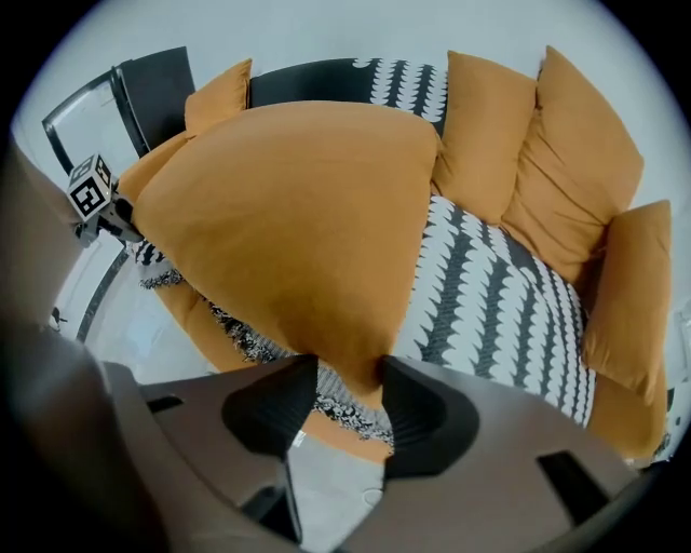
Weighing the surface at 469,200 against the surface at 260,387 for camera distance, the nearer is the surface at 260,387.
In camera coordinates, the surface at 287,392 has a depth of 0.064 meters.
When the surface at 281,334 and the surface at 395,378 are compared by distance to the camera, the closer is the surface at 395,378.
In this image, the depth of the surface at 272,368 is roughly 0.062 meters.
